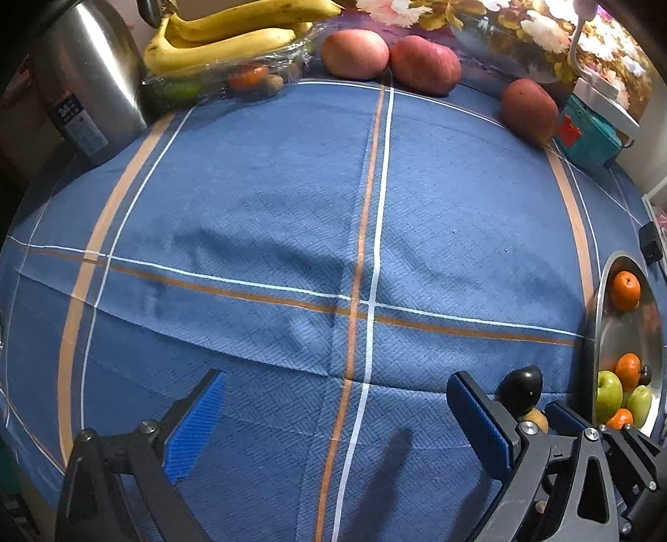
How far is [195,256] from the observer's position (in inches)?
5.93

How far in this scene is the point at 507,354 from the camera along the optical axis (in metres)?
0.132

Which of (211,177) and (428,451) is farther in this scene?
(211,177)

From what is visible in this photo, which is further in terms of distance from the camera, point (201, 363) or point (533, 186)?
point (533, 186)

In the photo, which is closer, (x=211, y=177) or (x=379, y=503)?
(x=379, y=503)

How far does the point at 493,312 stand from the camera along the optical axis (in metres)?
0.140

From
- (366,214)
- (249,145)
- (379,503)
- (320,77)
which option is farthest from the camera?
(320,77)

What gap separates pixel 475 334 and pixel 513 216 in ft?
0.344

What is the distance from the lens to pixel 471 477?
104 millimetres

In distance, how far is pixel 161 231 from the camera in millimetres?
157

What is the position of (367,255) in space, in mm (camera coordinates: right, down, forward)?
(20, -9, 151)

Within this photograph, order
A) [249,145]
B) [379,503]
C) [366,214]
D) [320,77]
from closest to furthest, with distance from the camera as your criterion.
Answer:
[379,503], [366,214], [249,145], [320,77]

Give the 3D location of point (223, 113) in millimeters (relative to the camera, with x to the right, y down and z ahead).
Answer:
(-106, -156, 205)

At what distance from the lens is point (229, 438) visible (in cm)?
11.2

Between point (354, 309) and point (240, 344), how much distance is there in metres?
0.066

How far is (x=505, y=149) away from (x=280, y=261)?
23.8cm

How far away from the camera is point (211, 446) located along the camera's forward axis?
110 mm

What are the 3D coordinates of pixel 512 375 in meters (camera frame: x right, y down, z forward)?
(0.105, 0.058, 0.117)

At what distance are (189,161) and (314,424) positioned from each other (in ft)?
0.707

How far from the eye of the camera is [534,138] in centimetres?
19.9

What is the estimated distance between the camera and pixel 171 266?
0.148 m

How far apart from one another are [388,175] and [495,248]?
0.301 feet

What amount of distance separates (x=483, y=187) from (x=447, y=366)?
142 millimetres
